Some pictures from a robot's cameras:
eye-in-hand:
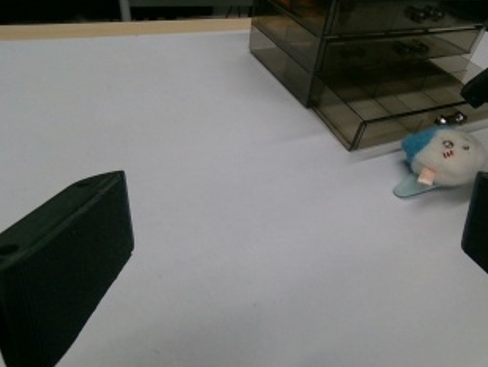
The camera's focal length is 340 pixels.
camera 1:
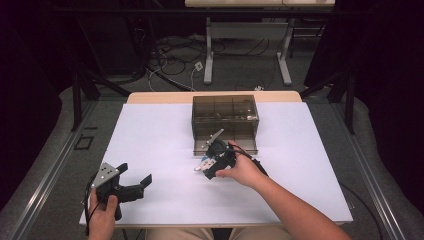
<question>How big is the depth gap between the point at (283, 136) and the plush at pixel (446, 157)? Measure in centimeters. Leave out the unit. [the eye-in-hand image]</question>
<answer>5.3</answer>
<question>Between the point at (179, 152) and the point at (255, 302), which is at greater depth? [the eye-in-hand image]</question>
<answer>point at (179, 152)</answer>
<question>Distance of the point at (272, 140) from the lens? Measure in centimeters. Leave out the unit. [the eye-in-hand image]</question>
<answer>29.4</answer>
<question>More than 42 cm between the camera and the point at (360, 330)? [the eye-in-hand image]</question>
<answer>no</answer>
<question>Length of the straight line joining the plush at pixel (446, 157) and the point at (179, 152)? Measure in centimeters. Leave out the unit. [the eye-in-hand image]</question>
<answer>20.5</answer>
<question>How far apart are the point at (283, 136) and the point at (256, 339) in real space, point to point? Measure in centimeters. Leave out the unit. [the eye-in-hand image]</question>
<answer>17.6</answer>
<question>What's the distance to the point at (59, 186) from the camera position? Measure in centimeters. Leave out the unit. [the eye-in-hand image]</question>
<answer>23.7</answer>
